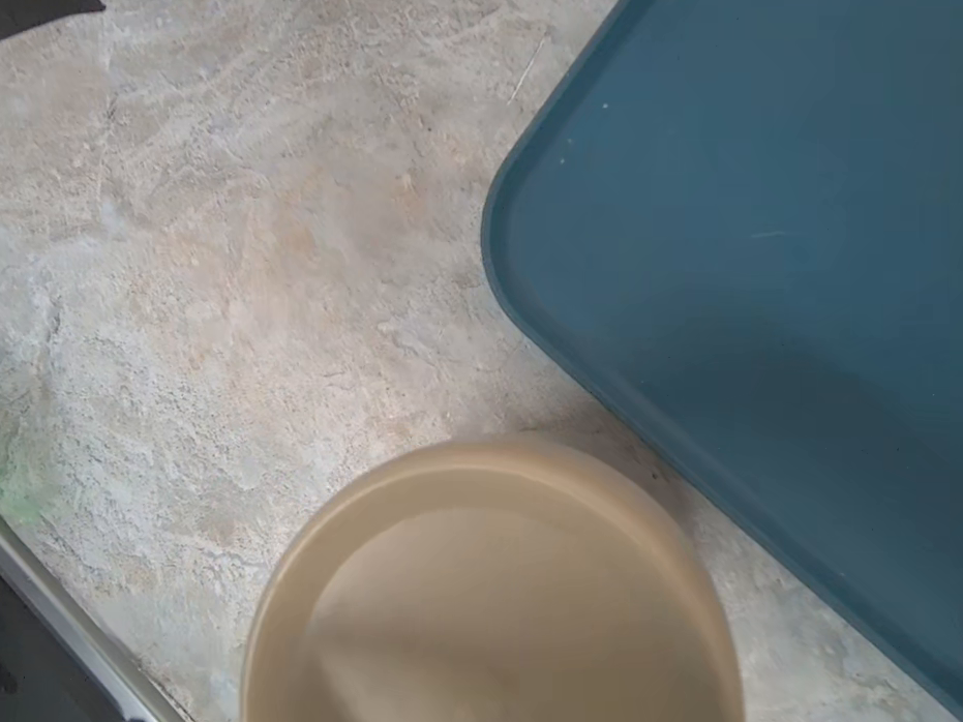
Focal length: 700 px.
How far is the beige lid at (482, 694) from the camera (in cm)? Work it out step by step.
True size: about 8.0 cm
Endpoints: (243, 694), (740, 694)
Size in pixels = 740 - 243 = 497 px
Distance from the camera = focal length * true size / size in pixels = 700 * 8.0 / 497 = 11.3 cm
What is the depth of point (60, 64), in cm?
27.1
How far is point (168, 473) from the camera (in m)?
0.250
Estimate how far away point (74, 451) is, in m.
0.260
